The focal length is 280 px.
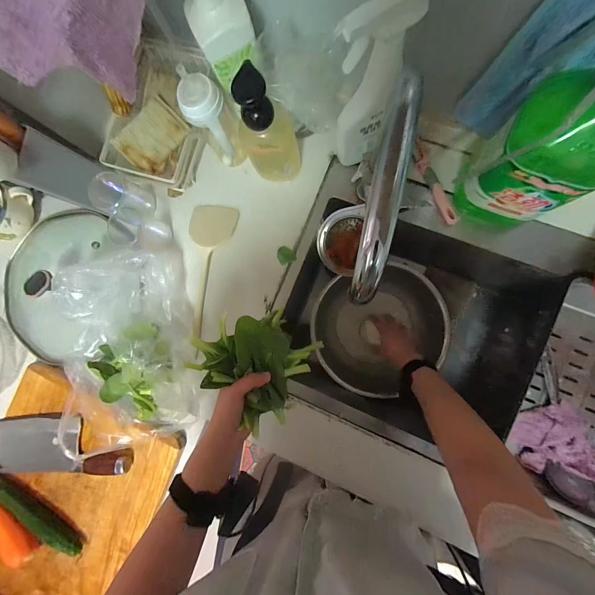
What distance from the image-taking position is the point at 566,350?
1.654ft

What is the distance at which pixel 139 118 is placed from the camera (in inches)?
20.35

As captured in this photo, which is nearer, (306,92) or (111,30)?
(111,30)

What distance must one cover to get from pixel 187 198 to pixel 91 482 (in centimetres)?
55.7

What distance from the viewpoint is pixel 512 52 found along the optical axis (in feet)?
1.058

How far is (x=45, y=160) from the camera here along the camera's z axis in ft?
1.396

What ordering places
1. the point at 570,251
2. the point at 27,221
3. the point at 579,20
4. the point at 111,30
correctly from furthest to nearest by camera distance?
1. the point at 27,221
2. the point at 570,251
3. the point at 111,30
4. the point at 579,20

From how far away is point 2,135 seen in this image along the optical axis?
0.394m

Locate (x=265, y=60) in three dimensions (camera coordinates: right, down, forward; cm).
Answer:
(-4.6, -33.9, 39.9)

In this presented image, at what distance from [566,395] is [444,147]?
49.4 cm

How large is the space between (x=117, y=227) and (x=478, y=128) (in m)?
0.633

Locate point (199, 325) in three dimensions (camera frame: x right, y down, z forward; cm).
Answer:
(-18.7, 5.4, 53.0)

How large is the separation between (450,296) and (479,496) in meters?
0.472

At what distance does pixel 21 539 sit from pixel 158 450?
295mm

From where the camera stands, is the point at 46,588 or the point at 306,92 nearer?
the point at 306,92

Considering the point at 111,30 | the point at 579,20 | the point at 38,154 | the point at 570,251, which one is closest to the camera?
the point at 579,20

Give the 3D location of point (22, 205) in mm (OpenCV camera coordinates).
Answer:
(-560, -188, 567)

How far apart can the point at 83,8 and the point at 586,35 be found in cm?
49.7

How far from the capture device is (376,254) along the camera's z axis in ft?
0.694

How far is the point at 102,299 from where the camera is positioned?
48.8 cm

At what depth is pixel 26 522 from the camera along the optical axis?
506mm

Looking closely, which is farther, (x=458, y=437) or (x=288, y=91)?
(x=288, y=91)

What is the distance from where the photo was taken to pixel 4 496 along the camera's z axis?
51.4cm
